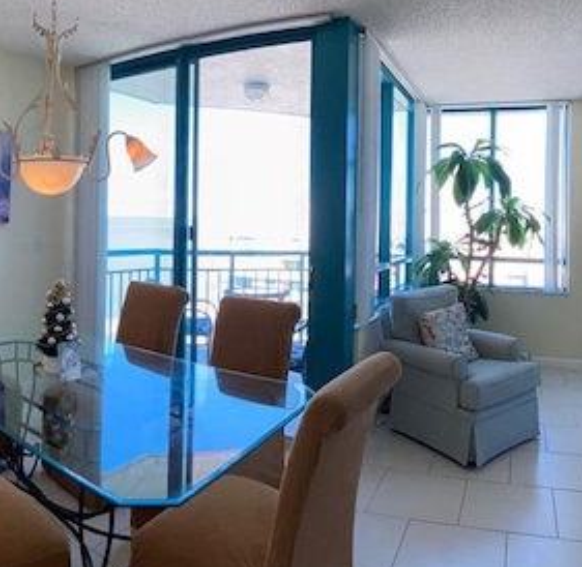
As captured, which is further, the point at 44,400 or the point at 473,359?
the point at 473,359

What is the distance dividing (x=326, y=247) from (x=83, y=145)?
88.8 inches

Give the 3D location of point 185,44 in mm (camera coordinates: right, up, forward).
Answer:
(-705, 1581, 3666)

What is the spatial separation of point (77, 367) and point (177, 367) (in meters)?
0.43

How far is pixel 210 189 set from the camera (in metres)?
3.97

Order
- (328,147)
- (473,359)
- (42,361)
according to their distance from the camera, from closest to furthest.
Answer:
(42,361) → (328,147) → (473,359)

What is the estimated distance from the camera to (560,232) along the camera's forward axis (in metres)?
5.80

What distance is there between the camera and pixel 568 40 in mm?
3681

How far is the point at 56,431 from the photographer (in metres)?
1.87

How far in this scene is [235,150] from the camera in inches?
156

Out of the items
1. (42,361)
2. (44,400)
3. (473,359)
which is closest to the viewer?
(44,400)

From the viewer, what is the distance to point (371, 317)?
3941 mm

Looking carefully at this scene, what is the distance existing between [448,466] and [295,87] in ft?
8.06

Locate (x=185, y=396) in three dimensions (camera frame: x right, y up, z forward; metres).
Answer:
(-0.41, -0.41, 2.27)

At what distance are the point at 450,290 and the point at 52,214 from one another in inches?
117

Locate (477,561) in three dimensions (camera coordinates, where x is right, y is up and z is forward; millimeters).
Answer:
(691, -1044, 2528)

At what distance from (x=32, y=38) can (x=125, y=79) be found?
82cm

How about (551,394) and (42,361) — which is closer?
(42,361)

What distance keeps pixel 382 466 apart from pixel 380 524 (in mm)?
654

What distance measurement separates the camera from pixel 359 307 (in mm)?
3654

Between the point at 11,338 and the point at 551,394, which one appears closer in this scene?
the point at 11,338

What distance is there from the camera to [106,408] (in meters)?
2.10

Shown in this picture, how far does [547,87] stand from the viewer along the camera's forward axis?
198 inches
